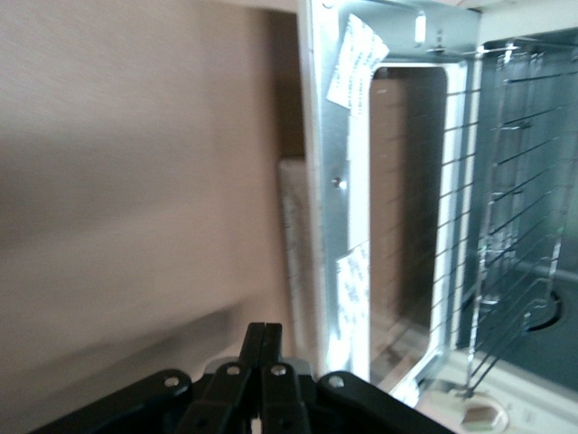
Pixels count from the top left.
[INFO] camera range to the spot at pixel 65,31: 11 centimeters
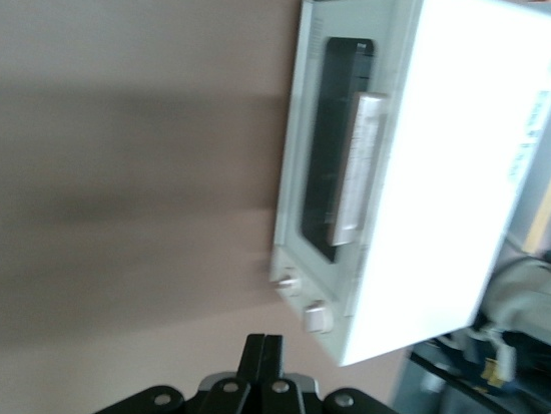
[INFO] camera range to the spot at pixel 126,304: 49 centimeters
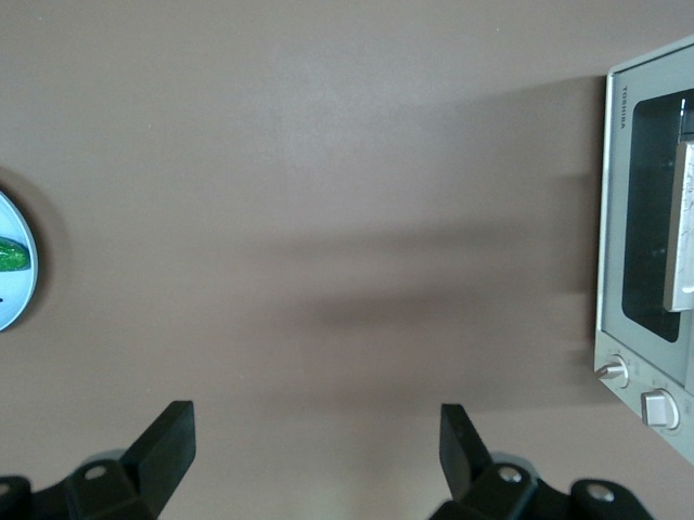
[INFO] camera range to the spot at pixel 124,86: 49 centimeters
